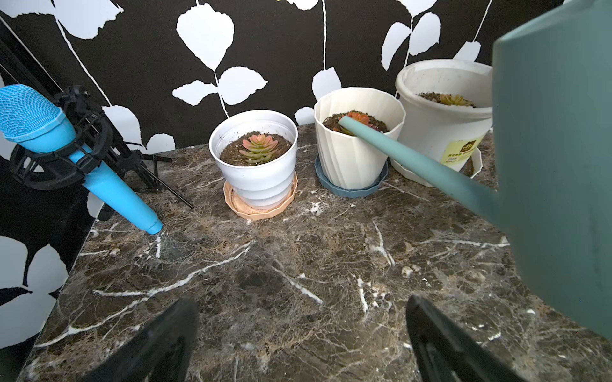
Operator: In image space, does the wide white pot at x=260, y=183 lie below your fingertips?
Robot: No.
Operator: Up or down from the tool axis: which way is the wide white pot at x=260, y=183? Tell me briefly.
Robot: It's down.
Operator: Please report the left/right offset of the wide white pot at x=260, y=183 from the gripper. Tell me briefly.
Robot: Just about 5.7 centimeters to the left.
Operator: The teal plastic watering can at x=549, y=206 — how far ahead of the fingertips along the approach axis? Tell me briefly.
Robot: Close to 3.6 centimeters.
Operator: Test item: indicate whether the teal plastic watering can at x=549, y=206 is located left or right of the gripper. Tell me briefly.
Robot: The teal plastic watering can at x=549, y=206? right.
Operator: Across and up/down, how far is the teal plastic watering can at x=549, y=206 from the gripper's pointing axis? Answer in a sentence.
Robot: The gripper should go 13.5 centimeters to the right and 2.6 centimeters up.
